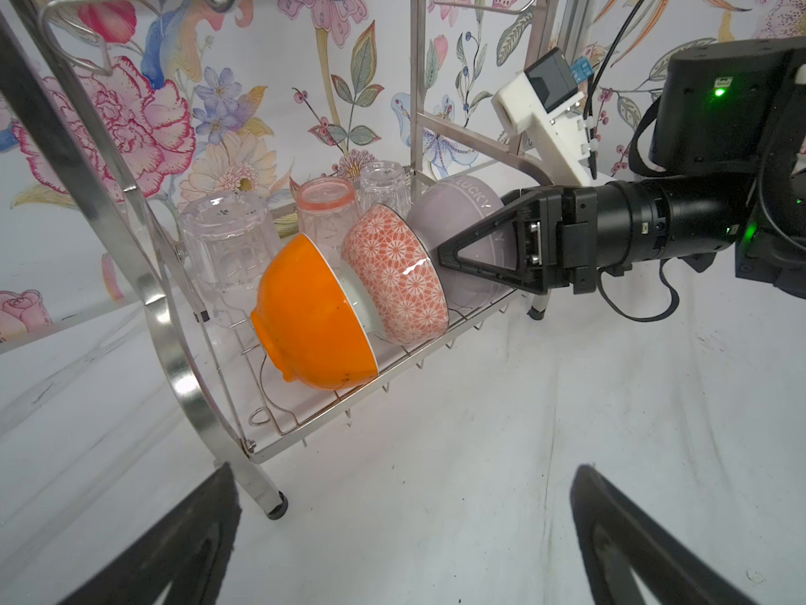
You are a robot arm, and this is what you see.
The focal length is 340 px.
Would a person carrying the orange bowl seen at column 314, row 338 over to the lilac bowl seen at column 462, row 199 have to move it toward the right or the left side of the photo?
right
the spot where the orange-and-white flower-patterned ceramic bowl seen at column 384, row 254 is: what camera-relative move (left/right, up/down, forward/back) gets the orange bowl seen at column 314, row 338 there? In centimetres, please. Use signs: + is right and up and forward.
4.5, 5.4, 2.3
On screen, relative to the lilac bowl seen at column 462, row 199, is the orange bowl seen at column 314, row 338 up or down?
down
